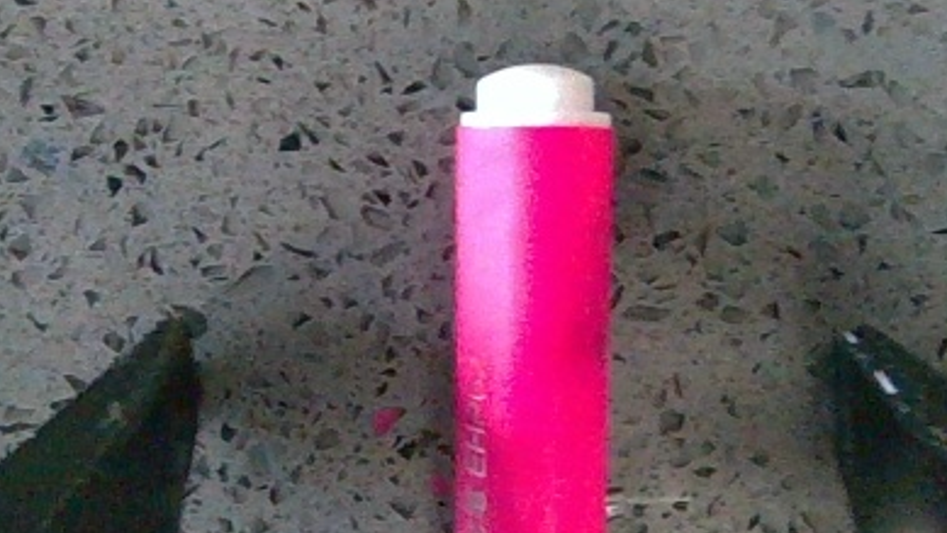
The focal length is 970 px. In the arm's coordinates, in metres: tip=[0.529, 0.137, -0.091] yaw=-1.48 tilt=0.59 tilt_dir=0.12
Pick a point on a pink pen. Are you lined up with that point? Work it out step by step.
Pink pen: at (531, 164)
Where the gripper would land: (493, 355)
Gap right in the picture ≈ 0.003 m
Gap up in the picture ≈ 0.020 m
Picture right, in the arm's axes = (cos(yaw), sin(yaw)) = (cos(-1.48), sin(-1.48)) = (0.091, -0.996)
Picture up, in the arm's axes = (-sin(yaw), cos(yaw)) = (0.996, 0.091)
Move = gap right · picture right + gap up · picture up = 0.003 · (0.091, -0.996) + 0.020 · (0.996, 0.091) = (0.020, -0.001) m
Goal = tip + move = (0.529, 0.137) + (0.020, -0.001) = (0.549, 0.136) m
Length of the move = √(0.020² + (-0.001)²) = 0.02002 m
Lined up (within 0.02 m)? 0.02002 ≥ 0.02, so no
